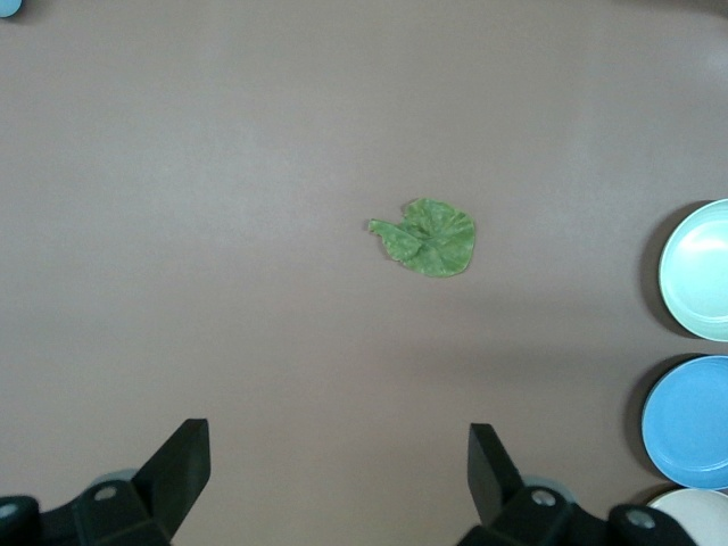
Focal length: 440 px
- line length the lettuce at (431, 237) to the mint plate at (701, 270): 38.0 centimeters.
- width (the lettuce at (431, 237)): 10.2 centimeters.
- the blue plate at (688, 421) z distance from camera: 63.5 centimeters.
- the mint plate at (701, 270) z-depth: 61.0 centimeters.
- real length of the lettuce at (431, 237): 15.0 centimeters.
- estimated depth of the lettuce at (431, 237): 61.1 centimeters.
